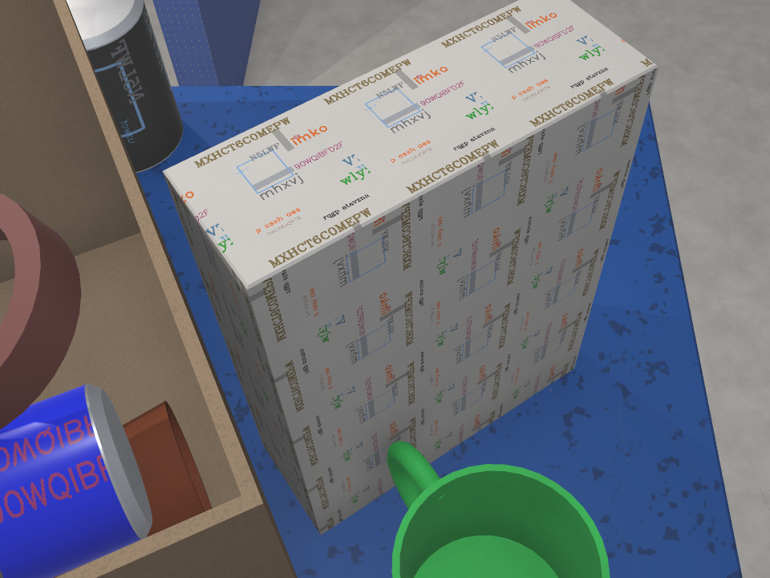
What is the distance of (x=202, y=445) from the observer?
453 millimetres

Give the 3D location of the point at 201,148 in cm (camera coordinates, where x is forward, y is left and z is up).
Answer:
(58.5, 12.6, 9.6)

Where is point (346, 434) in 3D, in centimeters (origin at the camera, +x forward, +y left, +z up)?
(36.1, 1.6, -6.2)

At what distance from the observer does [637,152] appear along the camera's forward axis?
0.566 m

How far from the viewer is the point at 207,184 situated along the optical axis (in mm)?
276

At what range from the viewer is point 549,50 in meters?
0.306

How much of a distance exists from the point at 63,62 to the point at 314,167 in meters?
0.217

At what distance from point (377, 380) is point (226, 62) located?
1522 millimetres

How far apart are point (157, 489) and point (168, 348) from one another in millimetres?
131

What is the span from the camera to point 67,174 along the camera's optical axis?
48.2cm

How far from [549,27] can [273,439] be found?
215 mm

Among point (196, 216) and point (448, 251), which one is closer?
point (196, 216)

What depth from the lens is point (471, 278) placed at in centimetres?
32.8

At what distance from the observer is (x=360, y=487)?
1.351 feet

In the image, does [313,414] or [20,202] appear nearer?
[313,414]

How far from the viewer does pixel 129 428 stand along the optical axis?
15.41 inches

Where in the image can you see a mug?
[489, 523]

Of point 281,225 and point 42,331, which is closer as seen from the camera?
point 281,225
